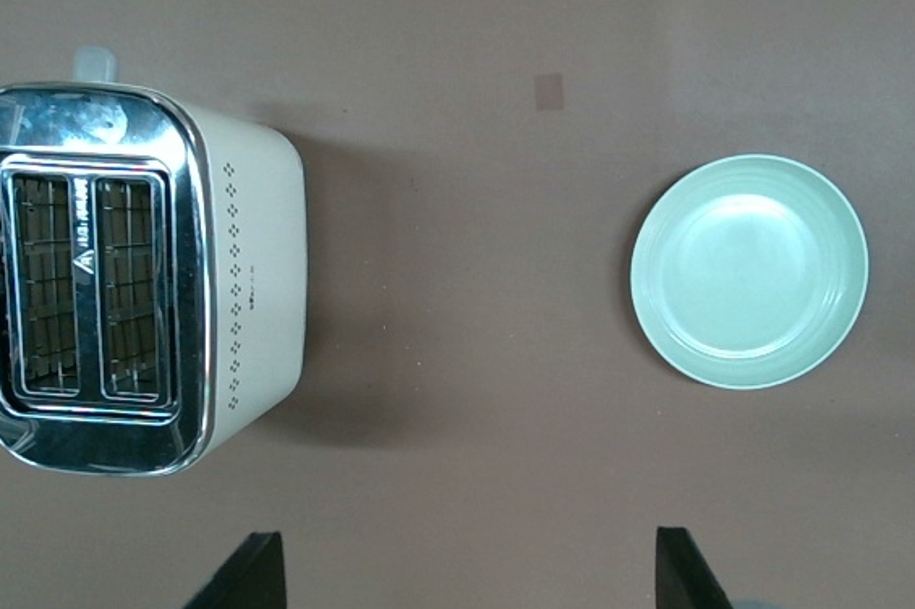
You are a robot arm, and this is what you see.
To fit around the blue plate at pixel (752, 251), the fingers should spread 19.8 cm.
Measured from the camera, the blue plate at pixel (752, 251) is 54.1 cm away.
